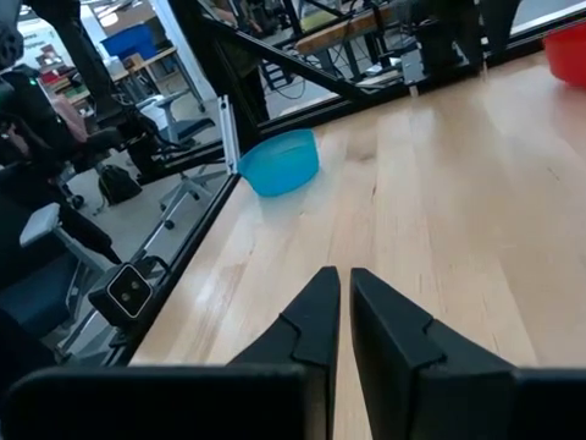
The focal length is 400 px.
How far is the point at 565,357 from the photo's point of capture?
20.3 centimetres

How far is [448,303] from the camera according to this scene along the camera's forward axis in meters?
0.265

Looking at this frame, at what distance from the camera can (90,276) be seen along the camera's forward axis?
161.5 centimetres

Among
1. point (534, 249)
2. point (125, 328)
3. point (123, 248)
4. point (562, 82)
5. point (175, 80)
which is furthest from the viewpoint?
point (175, 80)

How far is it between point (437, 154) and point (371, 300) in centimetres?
39.9

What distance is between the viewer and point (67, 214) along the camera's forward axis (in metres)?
1.653

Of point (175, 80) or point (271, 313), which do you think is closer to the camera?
point (271, 313)

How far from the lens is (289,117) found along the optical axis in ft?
2.435

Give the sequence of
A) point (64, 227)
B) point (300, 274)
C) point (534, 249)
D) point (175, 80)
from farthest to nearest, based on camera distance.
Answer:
1. point (175, 80)
2. point (64, 227)
3. point (300, 274)
4. point (534, 249)

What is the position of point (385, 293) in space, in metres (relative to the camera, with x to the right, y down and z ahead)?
(0.020, 0.016, 0.086)

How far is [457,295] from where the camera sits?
0.879ft

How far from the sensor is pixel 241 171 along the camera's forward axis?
548 millimetres

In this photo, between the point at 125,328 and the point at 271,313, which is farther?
the point at 125,328

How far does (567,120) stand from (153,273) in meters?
0.472

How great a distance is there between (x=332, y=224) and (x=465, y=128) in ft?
0.679

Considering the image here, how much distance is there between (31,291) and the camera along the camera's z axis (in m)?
1.474

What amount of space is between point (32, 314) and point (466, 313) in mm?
1496

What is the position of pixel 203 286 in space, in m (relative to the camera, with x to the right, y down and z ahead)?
(-0.093, 0.070, 0.419)

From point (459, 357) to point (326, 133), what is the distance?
619mm

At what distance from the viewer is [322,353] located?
62mm

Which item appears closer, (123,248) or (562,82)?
(562,82)

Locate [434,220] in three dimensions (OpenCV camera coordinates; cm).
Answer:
(12.6, 0.1, 34.7)

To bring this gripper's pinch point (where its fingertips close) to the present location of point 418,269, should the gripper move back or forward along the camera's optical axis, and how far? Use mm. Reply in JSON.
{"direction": "forward", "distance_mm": 197}

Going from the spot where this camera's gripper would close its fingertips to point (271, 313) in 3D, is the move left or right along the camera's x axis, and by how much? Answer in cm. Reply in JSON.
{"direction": "left", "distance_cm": 3.3}

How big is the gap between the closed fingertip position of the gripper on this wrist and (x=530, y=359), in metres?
0.164

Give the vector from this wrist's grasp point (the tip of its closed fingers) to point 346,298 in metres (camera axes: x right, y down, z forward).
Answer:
(0.027, 0.044, 0.204)

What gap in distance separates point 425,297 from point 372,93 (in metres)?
0.469
